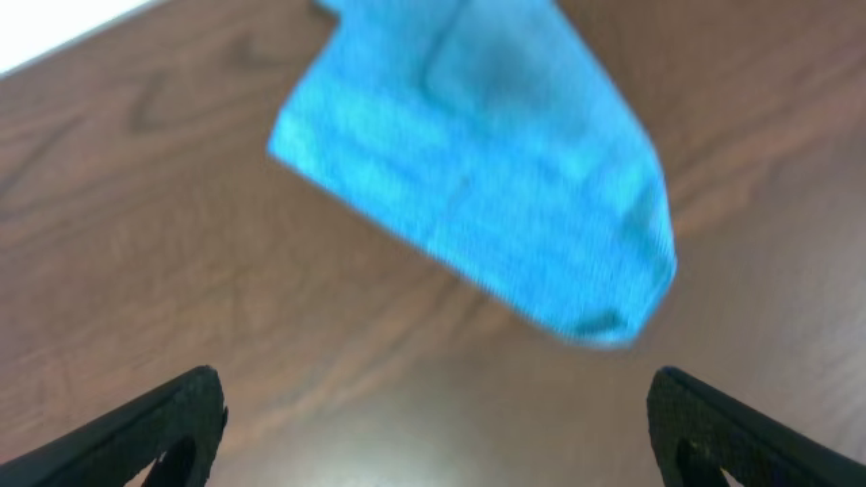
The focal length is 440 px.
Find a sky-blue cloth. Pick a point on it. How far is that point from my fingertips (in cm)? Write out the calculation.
Where the fingertips would meet: pixel (427, 403), depth ~ 9.5 cm
Sky-blue cloth: pixel (458, 122), depth ~ 31.2 cm
Forward = object depth - fingertip depth = 31.2 - 9.5 = 21.7 cm
Right of the fingertips ~ 2.1 cm
Down from the fingertips ~ -12.0 cm
Total distance = sqrt(forward**2 + right**2 + down**2) = sqrt(21.7**2 + 2.1**2 + (-12.0)**2) = 24.9 cm
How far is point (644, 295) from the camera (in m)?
0.288
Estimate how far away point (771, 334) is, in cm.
28.5
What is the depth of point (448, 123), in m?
0.313
